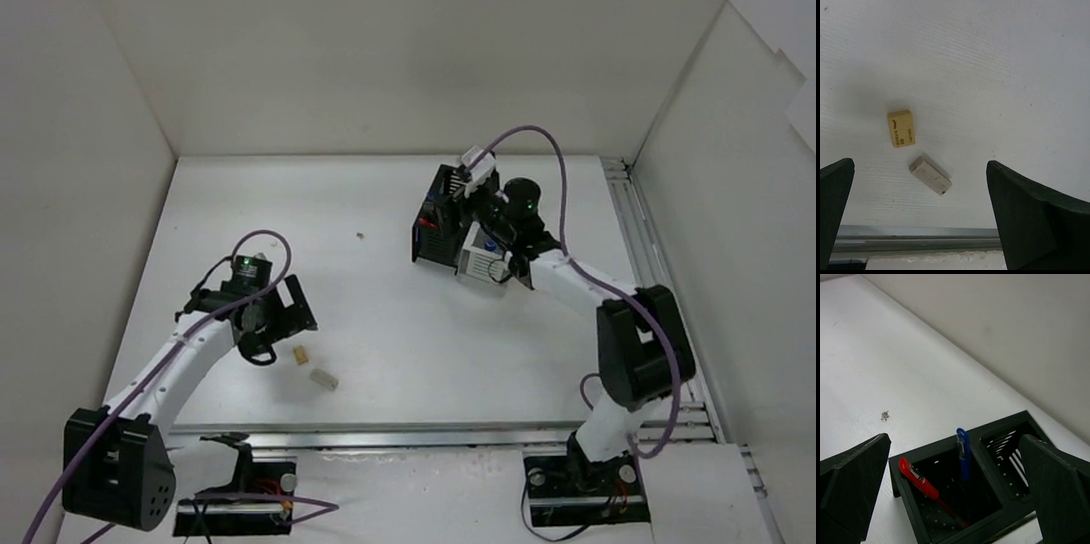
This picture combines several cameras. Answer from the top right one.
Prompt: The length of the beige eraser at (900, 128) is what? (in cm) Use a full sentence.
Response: Physically, the beige eraser at (900, 128) is about 3.4cm in length.

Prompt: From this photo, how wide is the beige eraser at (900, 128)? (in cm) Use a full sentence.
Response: A gripper closing on the beige eraser at (900, 128) needs an opening of about 2.2cm.

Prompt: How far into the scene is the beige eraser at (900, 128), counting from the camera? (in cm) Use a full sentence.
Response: The depth at the beige eraser at (900, 128) is 20.1cm.

